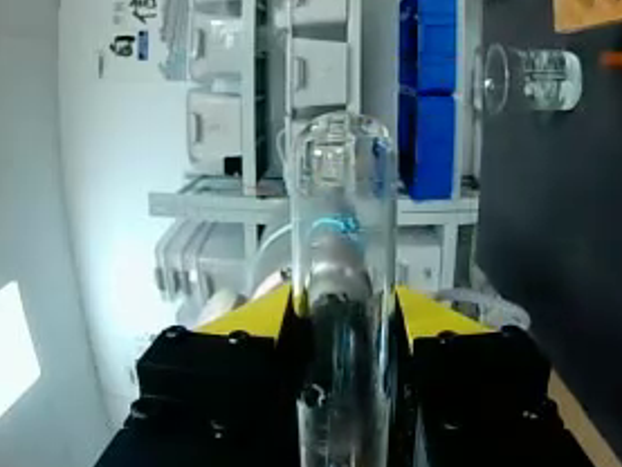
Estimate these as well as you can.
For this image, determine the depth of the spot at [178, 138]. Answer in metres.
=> 2.4
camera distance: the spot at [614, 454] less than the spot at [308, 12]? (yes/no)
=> yes
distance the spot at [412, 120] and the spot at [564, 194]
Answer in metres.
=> 1.7
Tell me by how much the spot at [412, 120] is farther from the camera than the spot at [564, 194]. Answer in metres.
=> 1.7
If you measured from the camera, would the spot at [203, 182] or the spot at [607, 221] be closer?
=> spot at [607, 221]
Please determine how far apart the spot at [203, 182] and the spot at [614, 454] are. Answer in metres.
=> 2.2
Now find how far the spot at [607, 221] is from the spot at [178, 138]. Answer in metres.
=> 2.3
